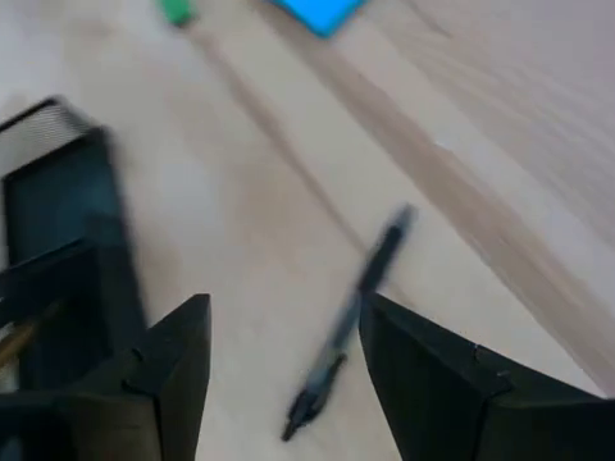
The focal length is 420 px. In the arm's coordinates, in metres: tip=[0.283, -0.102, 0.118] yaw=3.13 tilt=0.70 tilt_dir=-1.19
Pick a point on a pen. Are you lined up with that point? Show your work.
Pen: at (349, 325)
Going straight down, the gripper lands at: (337, 332)
Error right in the image ≈ 0.006 m
Error up in the image ≈ 0.004 m
Image right, in the arm's axes = (cos(yaw), sin(yaw)) = (cos(3.13), sin(3.13)) = (-1.000, 0.012)
Image up, in the arm's axes = (-sin(yaw), cos(yaw)) = (-0.012, -1.000)
Move = error right × image right + error up × image up = 0.006 × (-1.000, 0.012) + 0.004 × (-0.012, -1.000) = (-0.006, -0.004) m
Goal = tip + move = (0.283, -0.102) + (-0.006, -0.004) = (0.277, -0.106) m
Distance to move = √((-0.006)² + (-0.004)²) = 0.007 m
Lined up (within 0.02 m)? 0.007 < 0.02, so yes
